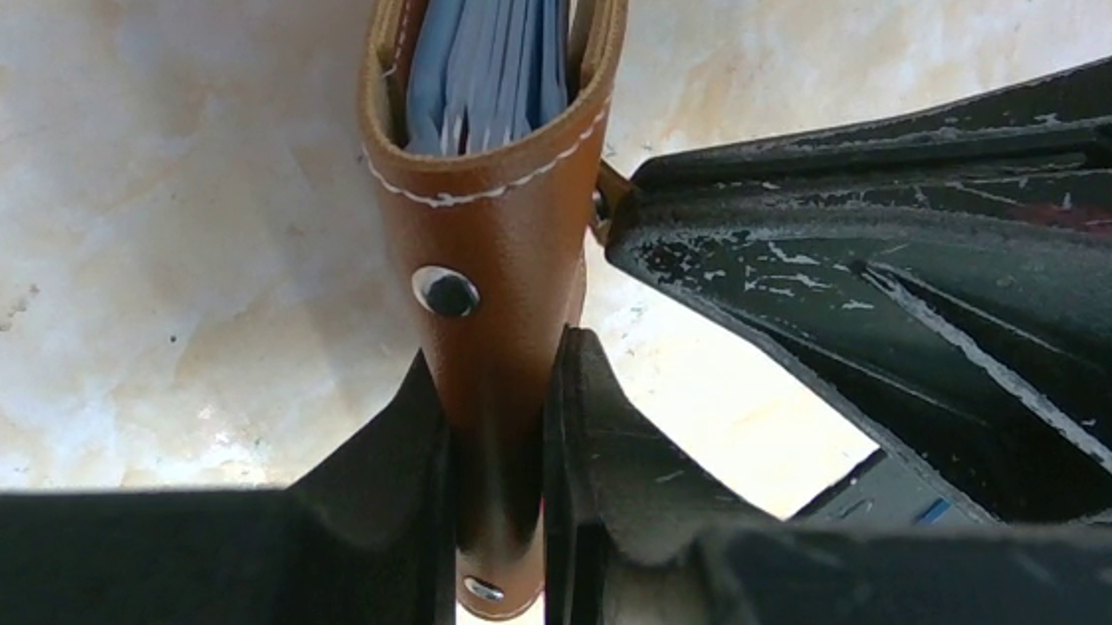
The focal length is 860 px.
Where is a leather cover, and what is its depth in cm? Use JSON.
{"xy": [486, 213], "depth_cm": 7.7}
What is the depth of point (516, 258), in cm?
8.2
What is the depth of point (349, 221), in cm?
15.7
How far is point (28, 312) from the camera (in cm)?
13.2
